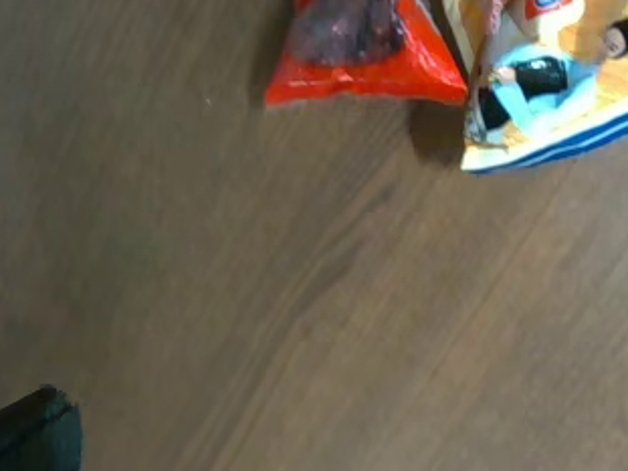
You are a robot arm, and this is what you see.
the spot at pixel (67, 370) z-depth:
43 cm.
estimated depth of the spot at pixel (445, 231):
36 cm.
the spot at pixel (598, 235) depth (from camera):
34 cm.
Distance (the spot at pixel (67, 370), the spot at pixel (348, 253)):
19 cm.
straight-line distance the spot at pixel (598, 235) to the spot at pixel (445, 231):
8 cm.
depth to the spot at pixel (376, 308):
38 cm.
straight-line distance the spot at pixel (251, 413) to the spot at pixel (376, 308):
10 cm.
